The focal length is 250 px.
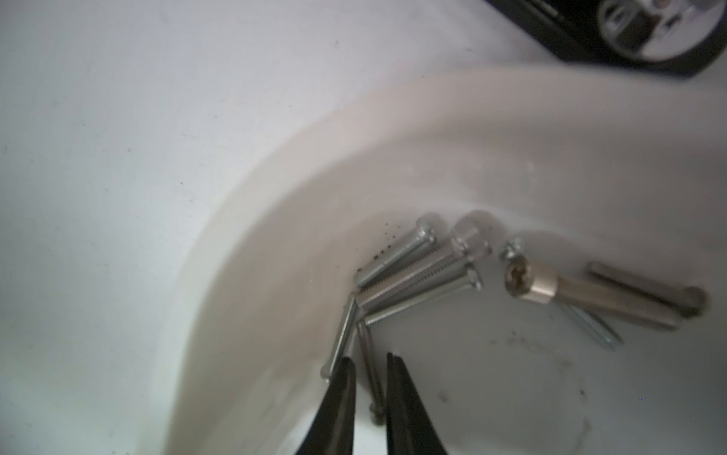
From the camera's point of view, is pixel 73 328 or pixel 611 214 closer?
pixel 611 214

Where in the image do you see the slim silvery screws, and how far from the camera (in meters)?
(413, 274), 0.086 meters

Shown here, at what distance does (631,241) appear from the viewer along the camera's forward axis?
3.10 inches

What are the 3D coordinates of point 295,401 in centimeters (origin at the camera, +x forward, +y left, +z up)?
(10.5, 2.8, -6.7)

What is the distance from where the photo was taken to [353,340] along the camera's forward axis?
96 mm

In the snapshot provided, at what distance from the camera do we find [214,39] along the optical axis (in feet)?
0.348

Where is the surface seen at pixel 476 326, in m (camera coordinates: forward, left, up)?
(0.089, -0.040, -0.033)

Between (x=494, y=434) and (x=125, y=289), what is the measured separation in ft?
0.566

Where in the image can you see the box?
[275, 236]

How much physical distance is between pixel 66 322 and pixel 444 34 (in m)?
0.221

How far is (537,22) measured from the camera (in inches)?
3.04

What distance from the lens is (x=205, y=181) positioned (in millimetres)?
112

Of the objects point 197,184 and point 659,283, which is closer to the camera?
point 659,283

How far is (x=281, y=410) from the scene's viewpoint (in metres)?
0.107

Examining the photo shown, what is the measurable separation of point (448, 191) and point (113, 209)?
0.155 metres

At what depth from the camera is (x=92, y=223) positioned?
0.417ft

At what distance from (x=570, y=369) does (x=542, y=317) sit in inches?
0.71

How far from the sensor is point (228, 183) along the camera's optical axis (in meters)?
0.109
